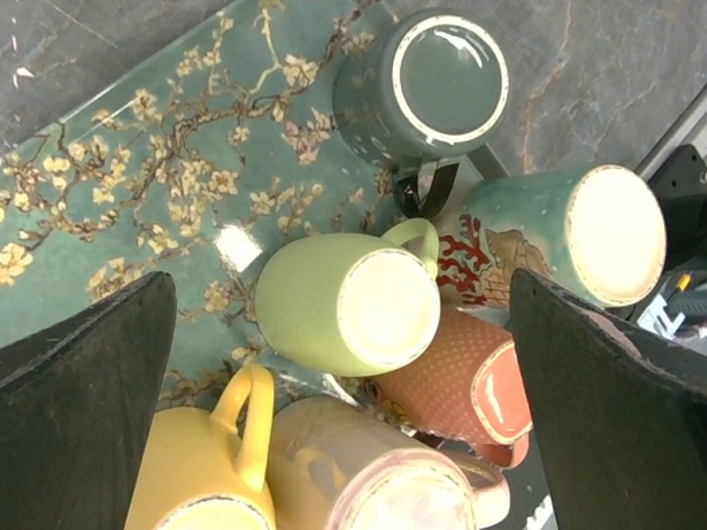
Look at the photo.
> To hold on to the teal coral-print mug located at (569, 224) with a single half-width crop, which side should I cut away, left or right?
Left
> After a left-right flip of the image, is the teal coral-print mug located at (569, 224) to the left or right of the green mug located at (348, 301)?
Left
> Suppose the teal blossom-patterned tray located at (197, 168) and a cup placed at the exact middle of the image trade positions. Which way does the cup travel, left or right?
Left
